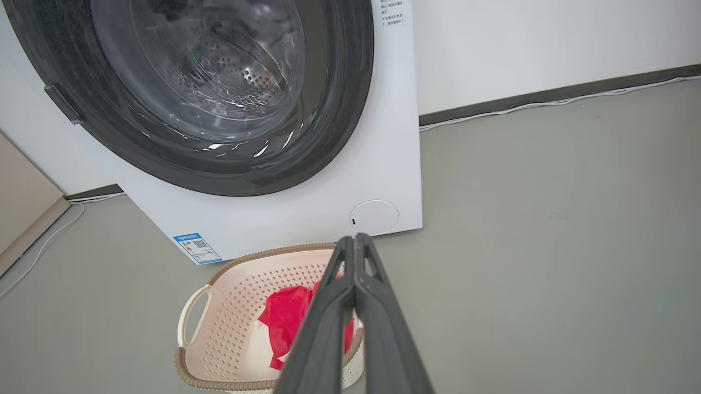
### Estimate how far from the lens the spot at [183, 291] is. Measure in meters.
0.742

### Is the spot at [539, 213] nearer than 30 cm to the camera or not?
No

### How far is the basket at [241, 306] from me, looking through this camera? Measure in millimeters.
569

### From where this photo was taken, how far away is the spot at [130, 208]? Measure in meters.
1.190

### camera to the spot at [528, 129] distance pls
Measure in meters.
0.934

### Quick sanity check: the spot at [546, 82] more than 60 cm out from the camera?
Yes

